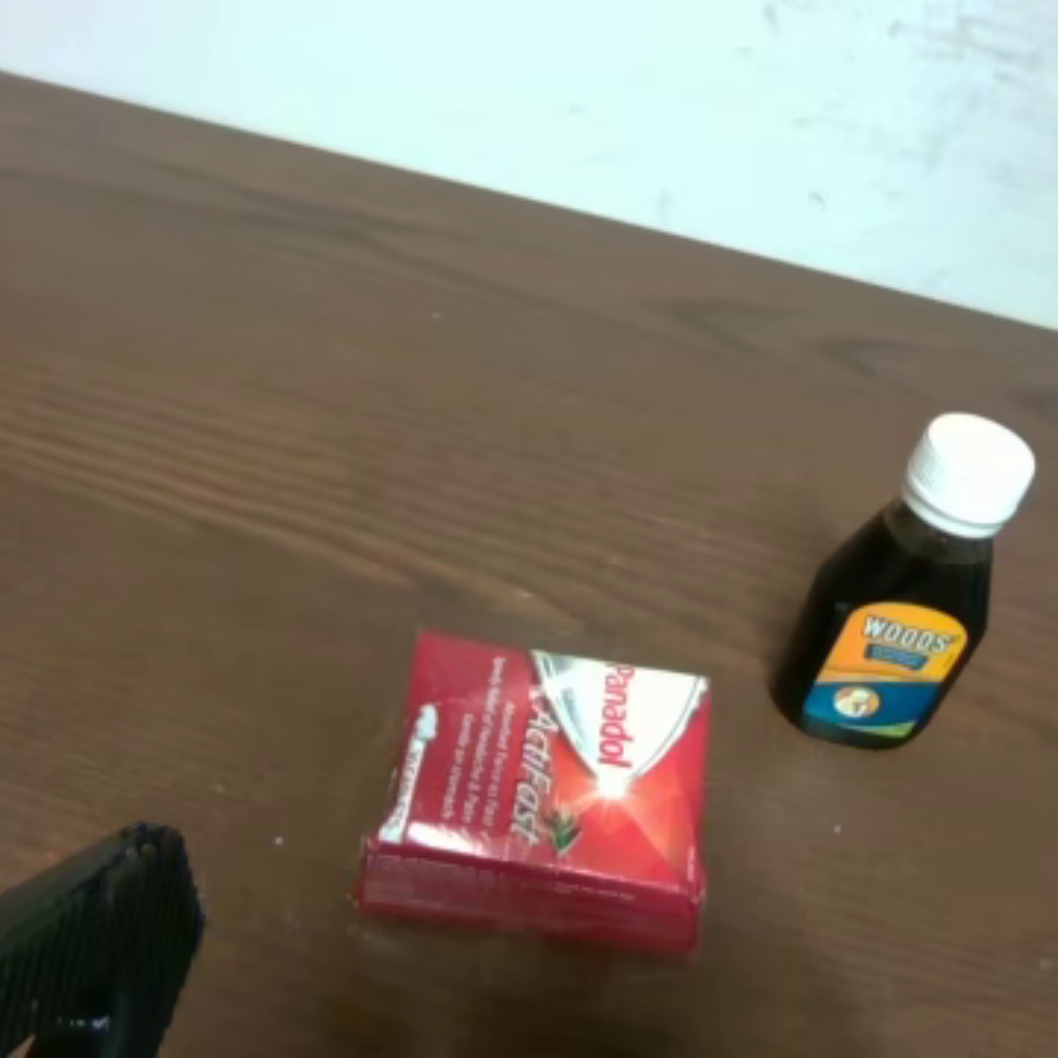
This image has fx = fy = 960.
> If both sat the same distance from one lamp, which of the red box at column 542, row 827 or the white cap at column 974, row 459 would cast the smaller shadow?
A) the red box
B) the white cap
B
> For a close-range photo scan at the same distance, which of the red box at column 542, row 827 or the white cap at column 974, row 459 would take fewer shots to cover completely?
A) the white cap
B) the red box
A
